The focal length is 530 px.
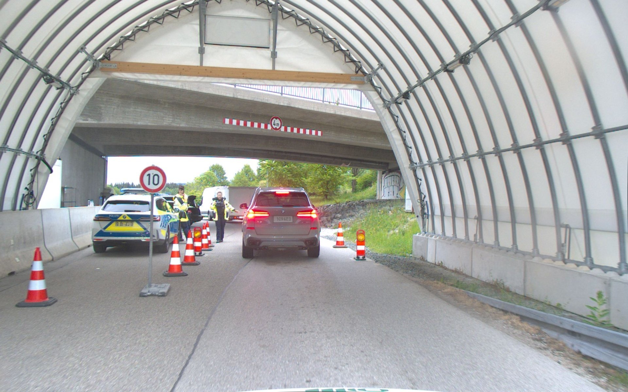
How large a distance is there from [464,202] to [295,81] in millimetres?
5458

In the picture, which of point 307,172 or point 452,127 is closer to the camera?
point 452,127

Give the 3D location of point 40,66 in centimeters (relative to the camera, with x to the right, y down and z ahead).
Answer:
(-577, -250, 1092)

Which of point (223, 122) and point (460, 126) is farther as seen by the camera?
point (223, 122)

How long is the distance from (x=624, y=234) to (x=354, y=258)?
7.09 m

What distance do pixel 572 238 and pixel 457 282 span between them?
2.12 meters

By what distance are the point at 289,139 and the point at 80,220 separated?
19.8m

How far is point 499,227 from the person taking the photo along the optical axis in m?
10.6

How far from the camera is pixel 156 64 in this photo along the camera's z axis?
45.0ft

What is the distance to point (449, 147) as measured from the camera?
12097 mm

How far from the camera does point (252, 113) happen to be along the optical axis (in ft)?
88.2

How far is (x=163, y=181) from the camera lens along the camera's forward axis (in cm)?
831

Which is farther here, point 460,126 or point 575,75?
point 460,126

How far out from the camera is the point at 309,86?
14.4m

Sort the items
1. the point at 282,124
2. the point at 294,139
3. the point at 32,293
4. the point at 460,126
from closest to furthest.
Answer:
the point at 32,293, the point at 460,126, the point at 282,124, the point at 294,139

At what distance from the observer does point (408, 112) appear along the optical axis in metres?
13.6

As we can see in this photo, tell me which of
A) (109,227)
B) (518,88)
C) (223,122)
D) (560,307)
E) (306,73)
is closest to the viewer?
(560,307)

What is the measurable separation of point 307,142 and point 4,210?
24186 mm

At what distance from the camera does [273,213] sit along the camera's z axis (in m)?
12.7

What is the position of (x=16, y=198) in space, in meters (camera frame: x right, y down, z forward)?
(-7.15, 0.13, 12.46)

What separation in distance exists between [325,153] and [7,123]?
85.3 ft

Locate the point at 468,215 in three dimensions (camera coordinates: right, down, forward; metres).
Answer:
(3.37, 0.48, 11.91)

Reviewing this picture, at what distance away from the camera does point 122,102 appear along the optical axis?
23.2m
